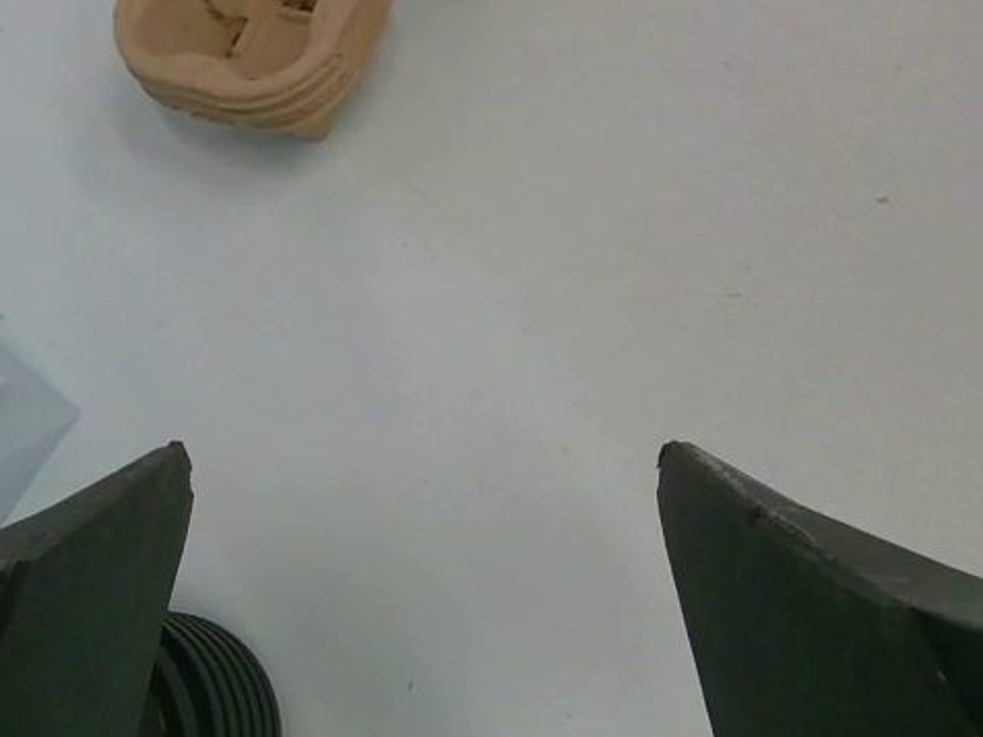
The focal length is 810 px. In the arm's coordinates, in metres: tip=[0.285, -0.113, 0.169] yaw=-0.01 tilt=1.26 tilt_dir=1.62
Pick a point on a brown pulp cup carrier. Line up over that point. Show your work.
Brown pulp cup carrier: at (255, 3)
Where the gripper would land: (514, 573)
Offset right in the image ≈ -0.103 m
Offset up in the image ≈ 0.255 m
Image right, in the arm's axes = (cos(yaw), sin(yaw)) = (cos(-0.01), sin(-0.01)) = (1.000, -0.010)
Image up, in the arm's axes = (-sin(yaw), cos(yaw)) = (0.010, 1.000)
Move = offset right · image right + offset up · image up = -0.103 · (1.000, -0.010) + 0.255 · (0.010, 1.000) = (-0.100, 0.256) m
Target = tip + move = (0.285, -0.113) + (-0.100, 0.256) = (0.185, 0.143) m
Distance to move = √((-0.100)² + 0.256²) = 0.275 m
Lined up before moving (within 0.02 m)? 0.275 ≥ 0.02, so no
